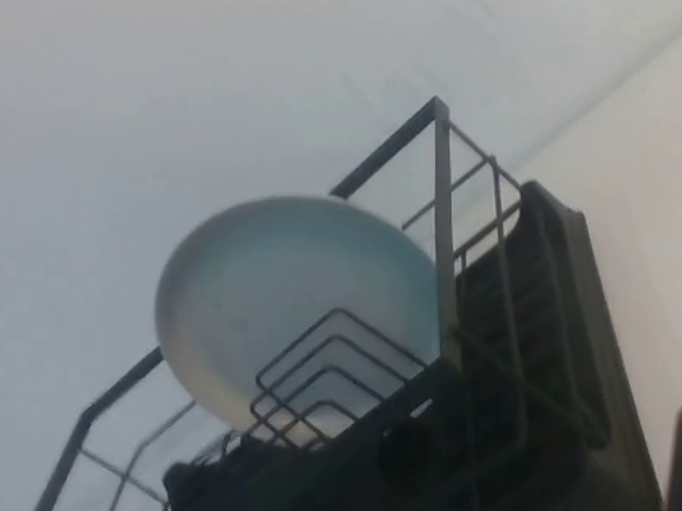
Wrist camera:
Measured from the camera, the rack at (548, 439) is 451 mm away.
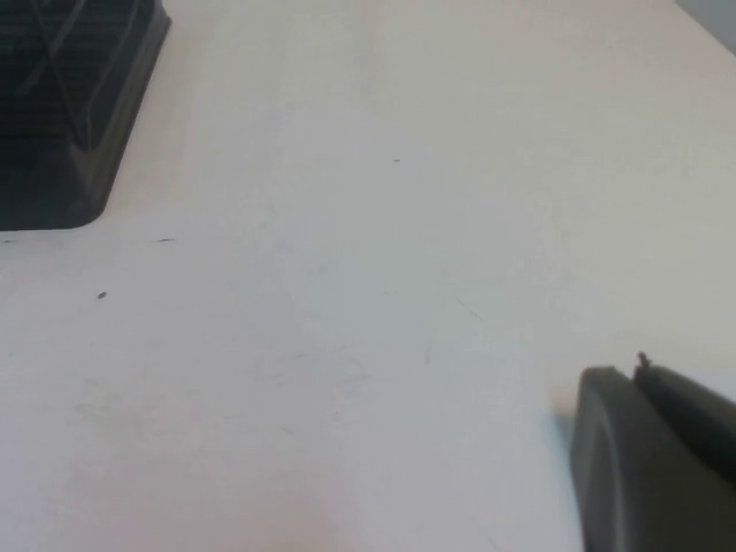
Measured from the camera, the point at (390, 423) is 275 mm away.
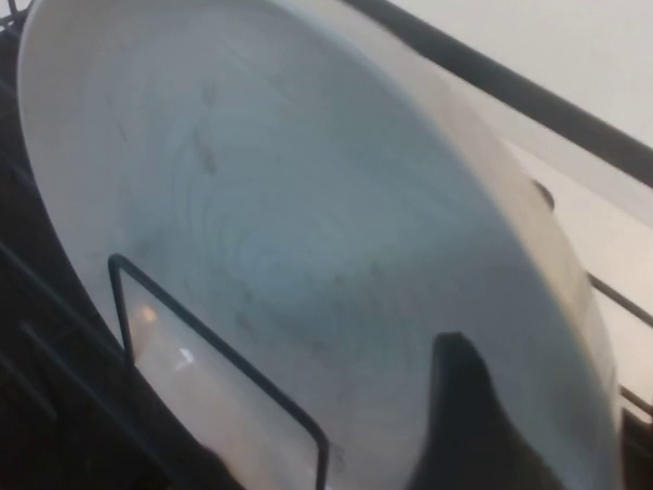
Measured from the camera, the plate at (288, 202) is 161 mm away.
